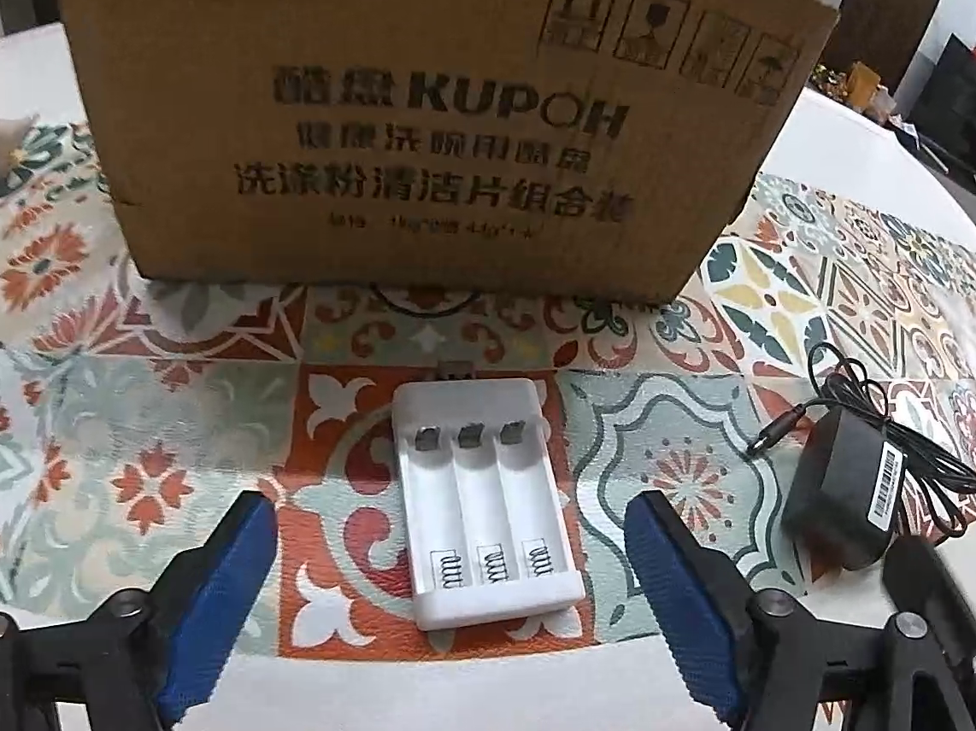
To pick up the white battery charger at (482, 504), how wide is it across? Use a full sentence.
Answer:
The width of the white battery charger at (482, 504) is 4.6 centimeters.
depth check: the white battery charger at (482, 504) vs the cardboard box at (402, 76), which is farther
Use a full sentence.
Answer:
Between the white battery charger at (482, 504) and the cardboard box at (402, 76), the one lying at greater depth is the white battery charger.
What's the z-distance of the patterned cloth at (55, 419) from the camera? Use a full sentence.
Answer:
The camera sees the patterned cloth at (55, 419) at a depth of 15.0 centimeters.
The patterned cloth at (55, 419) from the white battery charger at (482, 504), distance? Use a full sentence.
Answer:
The 3D distance between the patterned cloth at (55, 419) and the white battery charger at (482, 504) comes to 15.3 centimeters.
